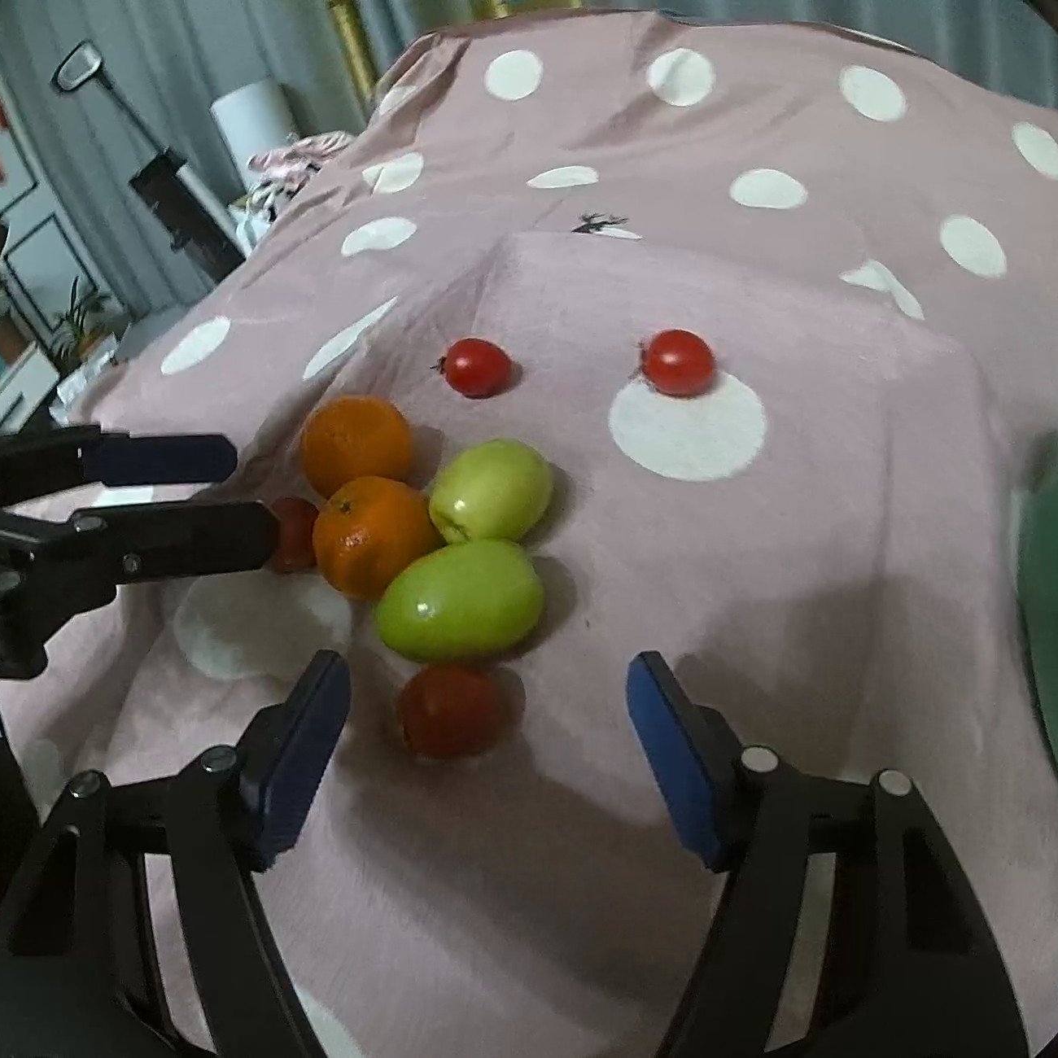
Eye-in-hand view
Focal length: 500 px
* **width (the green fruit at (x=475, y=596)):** 3.3 centimeters
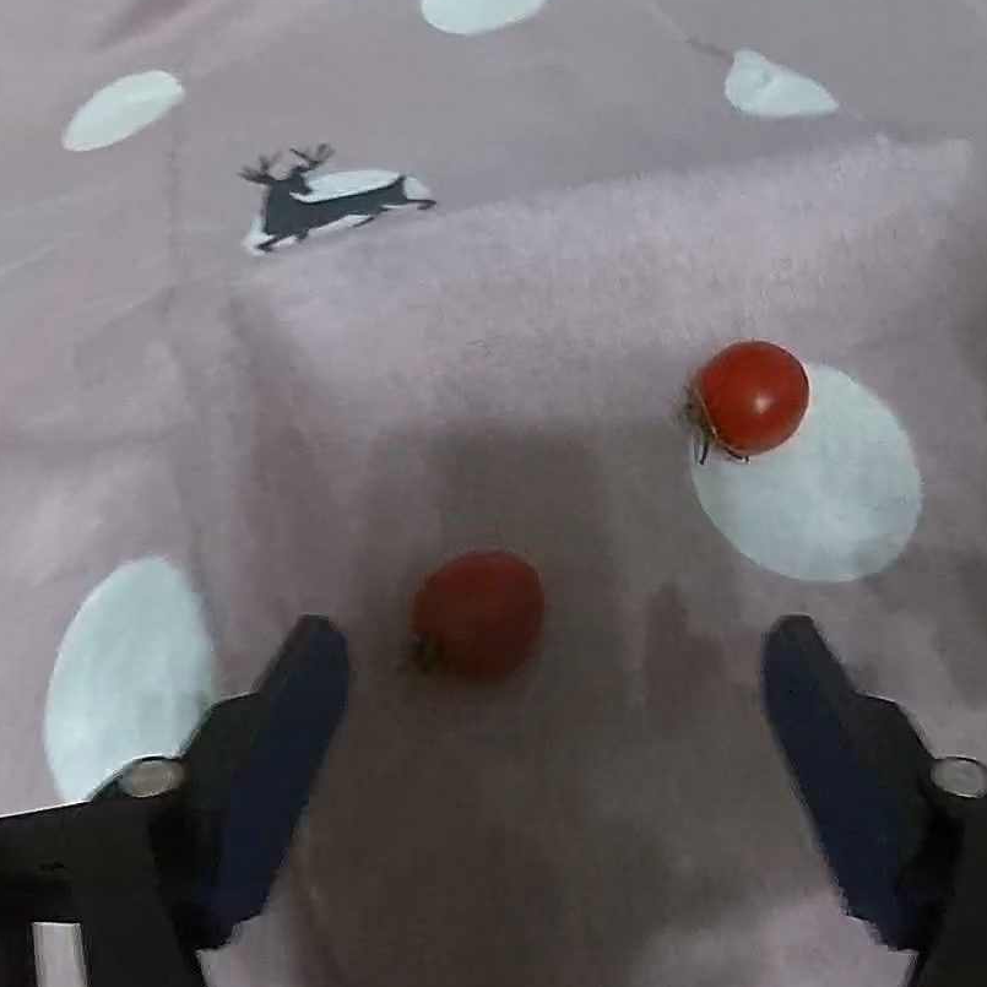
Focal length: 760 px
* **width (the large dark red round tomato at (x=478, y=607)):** 2.9 centimeters
